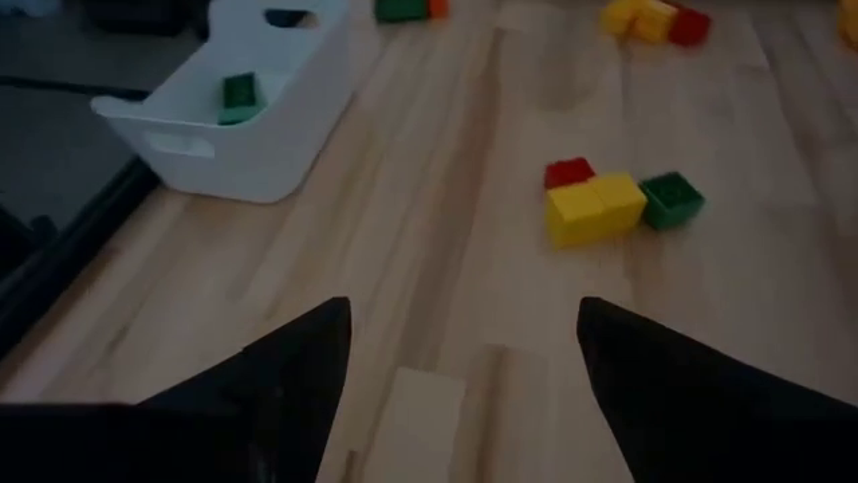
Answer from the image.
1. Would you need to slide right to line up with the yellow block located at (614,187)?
yes
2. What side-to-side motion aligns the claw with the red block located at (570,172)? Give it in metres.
right by 0.092
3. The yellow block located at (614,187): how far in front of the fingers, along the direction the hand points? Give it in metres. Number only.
0.198
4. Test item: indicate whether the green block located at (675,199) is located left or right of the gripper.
right
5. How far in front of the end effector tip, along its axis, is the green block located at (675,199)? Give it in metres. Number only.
0.195
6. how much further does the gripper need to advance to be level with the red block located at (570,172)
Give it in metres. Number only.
0.227
